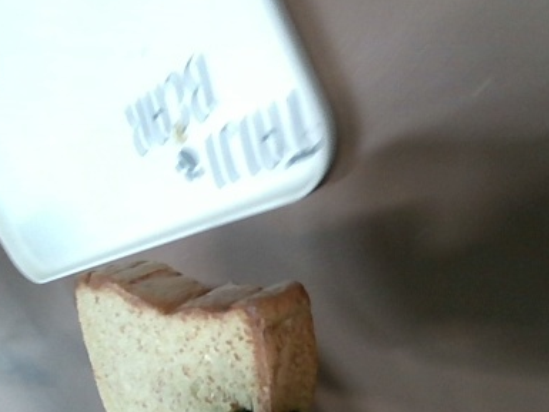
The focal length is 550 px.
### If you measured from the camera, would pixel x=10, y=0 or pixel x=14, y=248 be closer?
pixel x=10, y=0

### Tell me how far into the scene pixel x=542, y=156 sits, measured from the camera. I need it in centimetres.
20.0 centimetres

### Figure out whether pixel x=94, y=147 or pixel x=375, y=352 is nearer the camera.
pixel x=375, y=352

